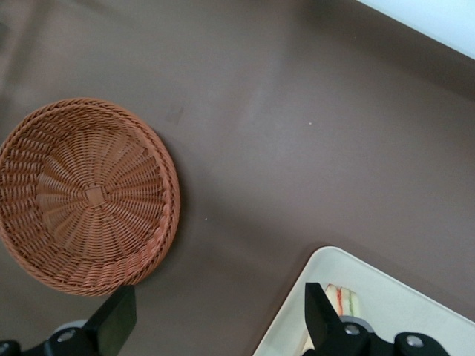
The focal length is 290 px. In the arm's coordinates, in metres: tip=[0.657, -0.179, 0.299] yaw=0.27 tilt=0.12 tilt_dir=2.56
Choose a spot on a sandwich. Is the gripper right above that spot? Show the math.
Sandwich: pixel (343, 299)
Where the gripper would land: (246, 201)
Offset right in the picture: about 0.150 m
Offset up in the picture: about -0.154 m
Picture right, in the arm's axes = (cos(yaw), sin(yaw)) = (cos(0.27), sin(0.27)) = (0.964, 0.267)
Picture up, in the arm's axes = (-sin(yaw), cos(yaw)) = (-0.267, 0.964)
Move = offset right * picture right + offset up * picture up = 0.150 * (0.964, 0.267) + (-0.154) * (-0.267, 0.964) = (0.186, -0.108) m
Goal = tip + move = (0.657, -0.179) + (0.186, -0.108) = (0.843, -0.287) m
Distance to move = sqrt(0.186^2 + (-0.108)^2) = 0.215 m
Lined up (within 0.02 m)? 0.215 >= 0.02, so no
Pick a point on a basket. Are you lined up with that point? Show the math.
Basket: pixel (85, 194)
Where the gripper would land: (246, 201)
Offset right in the picture: about -0.260 m
Offset up in the picture: about 0.013 m
Picture right, in the arm's axes = (cos(yaw), sin(yaw)) = (cos(0.27), sin(0.27)) = (0.964, 0.267)
Picture up, in the arm's axes = (-sin(yaw), cos(yaw)) = (-0.267, 0.964)
Move = offset right * picture right + offset up * picture up = -0.260 * (0.964, 0.267) + 0.013 * (-0.267, 0.964) = (-0.254, -0.057) m
Goal = tip + move = (0.657, -0.179) + (-0.254, -0.057) = (0.403, -0.236) m
Distance to move = sqrt((-0.254)^2 + (-0.057)^2) = 0.260 m
Lined up (within 0.02 m)? 0.260 >= 0.02, so no
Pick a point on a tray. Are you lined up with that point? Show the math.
Tray: pixel (386, 312)
Where the gripper would land: (246, 201)
Offset right in the picture: about 0.219 m
Offset up in the picture: about -0.176 m
Picture right, in the arm's axes = (cos(yaw), sin(yaw)) = (cos(0.27), sin(0.27)) = (0.964, 0.267)
Picture up, in the arm's axes = (-sin(yaw), cos(yaw)) = (-0.267, 0.964)
Move = offset right * picture right + offset up * picture up = 0.219 * (0.964, 0.267) + (-0.176) * (-0.267, 0.964) = (0.258, -0.111) m
Goal = tip + move = (0.657, -0.179) + (0.258, -0.111) = (0.915, -0.290) m
Distance to move = sqrt(0.258^2 + (-0.111)^2) = 0.281 m
Lined up (within 0.02 m)? 0.281 >= 0.02, so no
